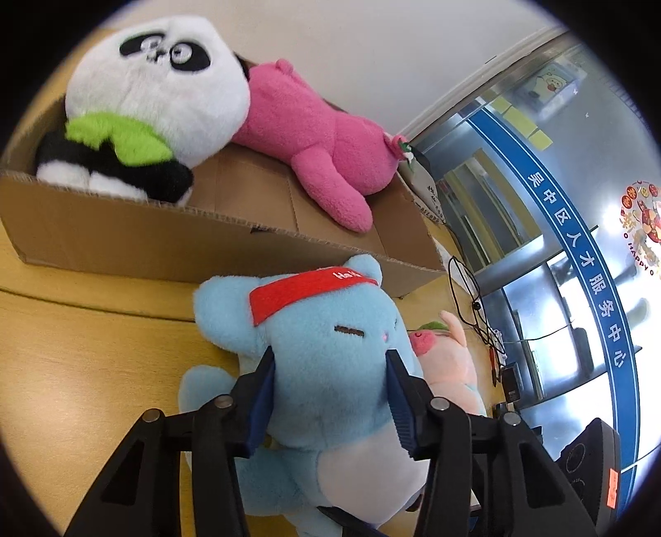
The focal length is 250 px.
Q1. what is distance of the spot at pixel <440, 166> to the camera
a) 27.2 centimeters
b) 88.5 centimeters
c) 49.1 centimeters
A1. b) 88.5 centimeters

Q2. What distance separates the spot at pixel <170, 379> from the spot at pixel <491, 119>?
a) 178.8 centimeters
b) 76.6 centimeters
c) 117.0 centimeters
d) 50.2 centimeters
A2. c) 117.0 centimeters

Q3. Which is at a greater distance from the camera, the spot at pixel <491, 119> or the spot at pixel <198, 420>?
a) the spot at pixel <491, 119>
b) the spot at pixel <198, 420>
A3. a) the spot at pixel <491, 119>

Q4. Is the spot at pixel <330, 311> further away from the camera than the spot at pixel <170, 379>?
a) No
b) Yes
A4. a) No

Q5. Does the spot at pixel <268, 410> appear deeper in the image than the spot at pixel <314, 311>?
a) Yes
b) No
A5. b) No

